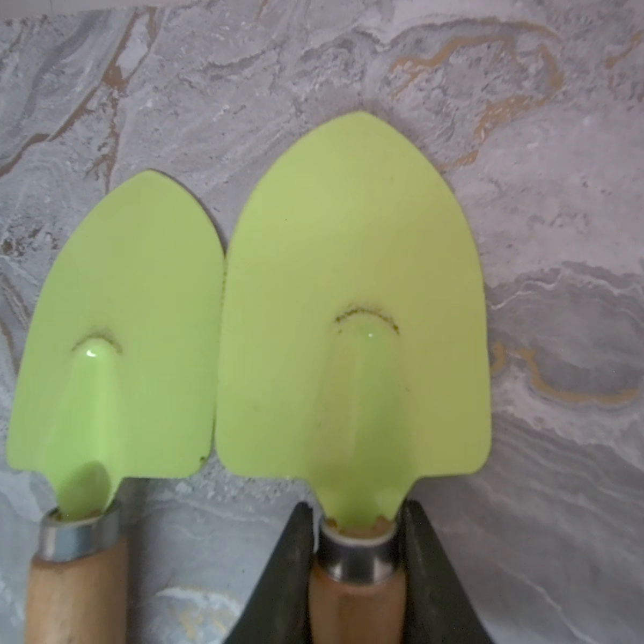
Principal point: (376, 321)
Along the camera's axes (x right, y down, z forward), how many inches is the wooden handle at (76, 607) from the gripper's fingertips in x, in y, and in z? Make each value positive if it lies on that axis's positive side of the fingertips.
Answer: (-2.8, 0.7, -0.2)
From the gripper camera's point of view, where exactly is the shovel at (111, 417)? Please answer with x, y, z in inches using the axes x right, y down, z forward.
Answer: (-2.8, 1.0, 4.0)
